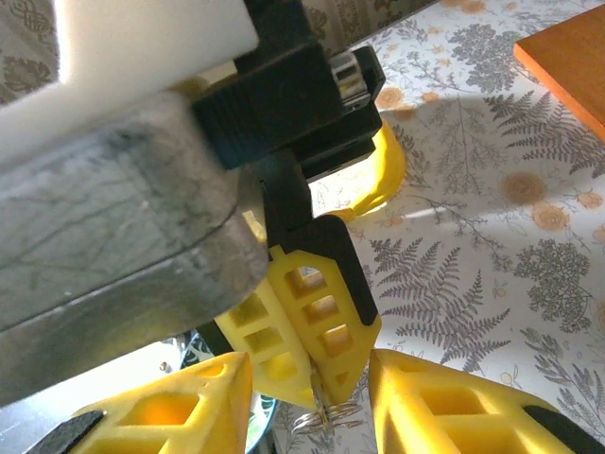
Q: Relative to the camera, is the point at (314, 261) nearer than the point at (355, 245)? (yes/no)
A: yes
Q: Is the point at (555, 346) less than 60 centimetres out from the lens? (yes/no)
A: yes
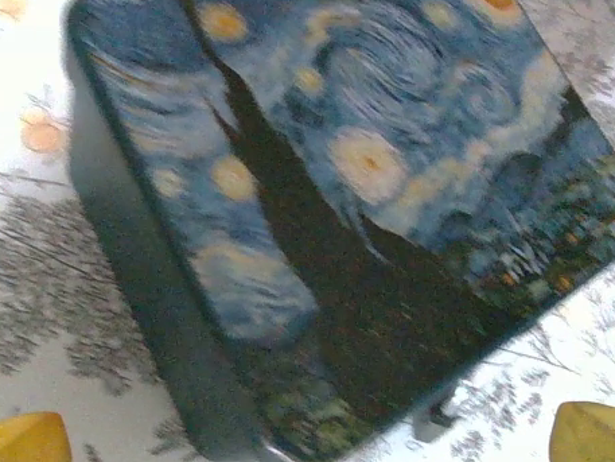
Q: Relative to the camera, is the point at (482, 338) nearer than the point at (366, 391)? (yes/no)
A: no
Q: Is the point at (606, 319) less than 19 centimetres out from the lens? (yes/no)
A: no
